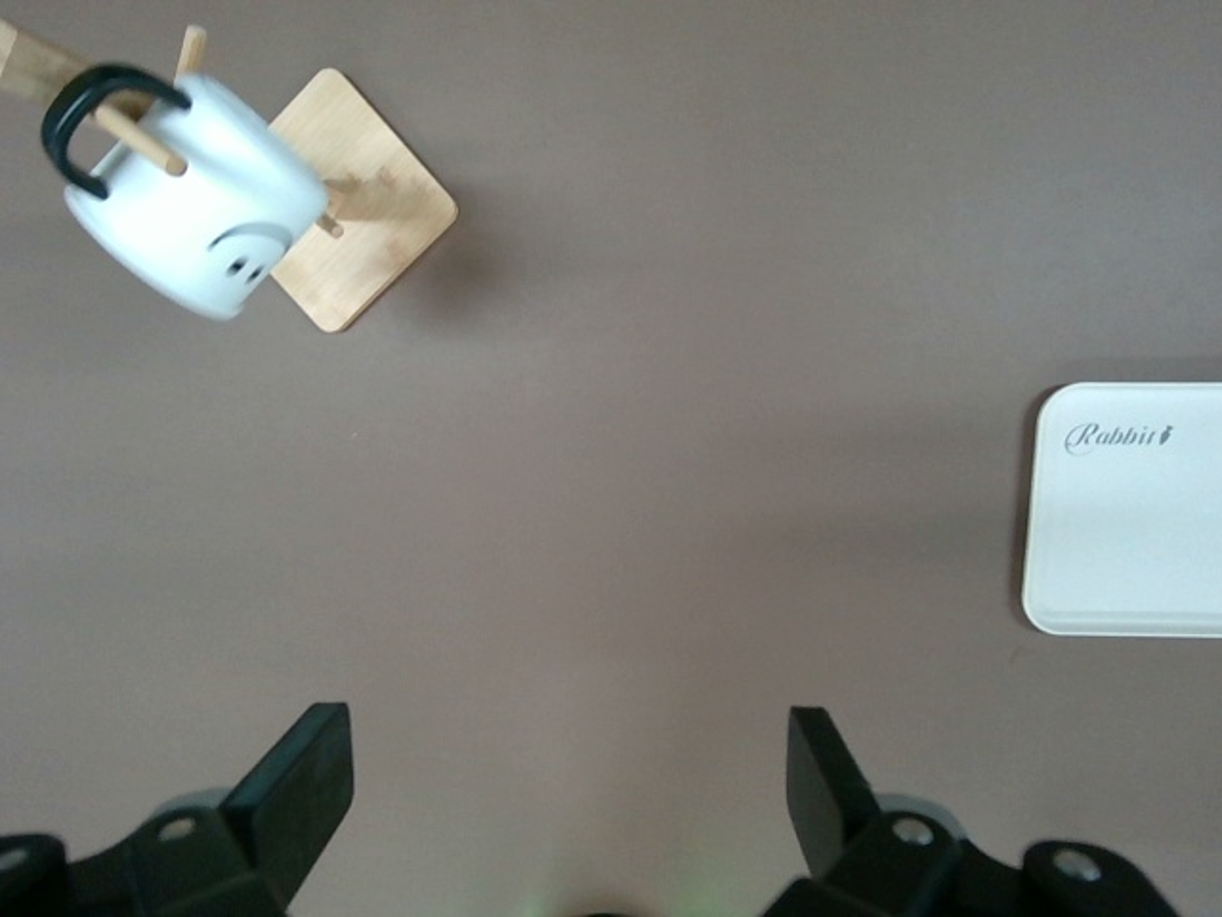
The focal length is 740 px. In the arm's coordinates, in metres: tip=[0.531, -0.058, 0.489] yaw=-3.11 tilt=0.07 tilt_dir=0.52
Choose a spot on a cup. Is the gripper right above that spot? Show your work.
Cup: pixel (201, 190)
Spot straight below the gripper: (639, 469)
Gap right in the image ≈ -0.197 m
Gap up in the image ≈ 0.175 m
Image right, in the arm's axes = (cos(yaw), sin(yaw)) = (cos(-3.11), sin(-3.11)) = (-1.000, -0.032)
Image up, in the arm's axes = (-sin(yaw), cos(yaw)) = (0.032, -1.000)
Move = gap right * image right + gap up * image up = -0.197 * (-1.000, -0.032) + 0.175 * (0.032, -1.000) = (0.203, -0.169) m
Goal = tip + move = (0.531, -0.058) + (0.203, -0.169) = (0.734, -0.227) m
Distance to move = sqrt(0.203^2 + (-0.169)^2) = 0.264 m
Lined up (within 0.02 m)? 0.264 >= 0.02, so no
